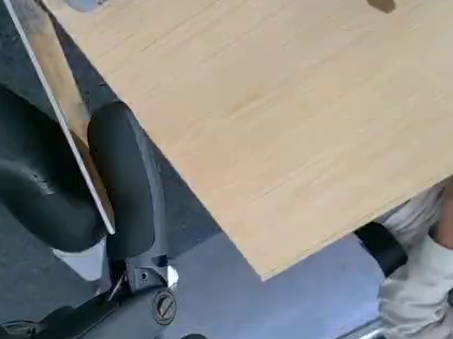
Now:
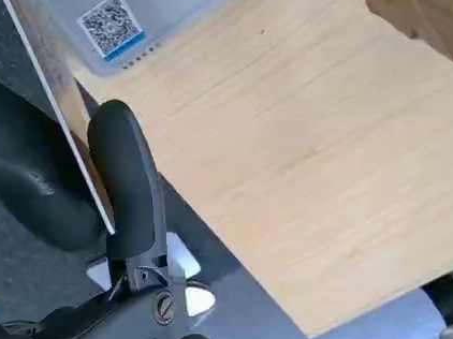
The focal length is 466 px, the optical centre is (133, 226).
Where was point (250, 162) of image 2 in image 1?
[207, 101]
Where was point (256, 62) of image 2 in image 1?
[209, 7]
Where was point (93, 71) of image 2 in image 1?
[73, 6]
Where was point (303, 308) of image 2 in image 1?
[256, 248]
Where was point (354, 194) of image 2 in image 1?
[297, 136]
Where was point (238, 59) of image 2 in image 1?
[195, 3]
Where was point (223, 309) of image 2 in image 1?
[186, 284]
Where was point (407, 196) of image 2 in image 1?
[342, 139]
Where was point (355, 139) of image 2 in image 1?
[296, 83]
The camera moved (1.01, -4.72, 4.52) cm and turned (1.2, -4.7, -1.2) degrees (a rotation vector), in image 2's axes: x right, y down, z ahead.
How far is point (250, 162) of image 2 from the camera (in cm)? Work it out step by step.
In image 1: (207, 101)
Lens distortion: small
Corrected for the turn = (207, 101) rotated by (-1.2, 4.7, 1.2) degrees = (249, 111)
Shift in y = 111 − 162 = -51 px
Pixels from centre = 111 − 226 = -115 px
Depth = (focal length × move down − pixels from centre × move ahead) ÷ shift = (466 × (-4.72) − (-115) × 4.52) ÷ (-51) = (-2199.52 − (-519.8)) ÷ (-51) = -1679.72 ÷ (-51) = 32.9 cm
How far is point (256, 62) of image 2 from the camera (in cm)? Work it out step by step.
In image 1: (209, 7)
Lens distortion: small
Corrected for the turn = (209, 7) rotated by (-1.2, 4.7, 1.2) degrees = (252, 17)
Shift in y = 17 − 62 = -45 px
Pixels from centre = 17 − 226 = -209 px
Depth = (focal length × move down − pixels from centre × move ahead) ÷ shift = (466 × (-4.72) − (-209) × 4.52) ÷ (-45) = (-2199.52 − (-944.68)) ÷ (-45) = -1254.84 ÷ (-45) = 27.9 cm
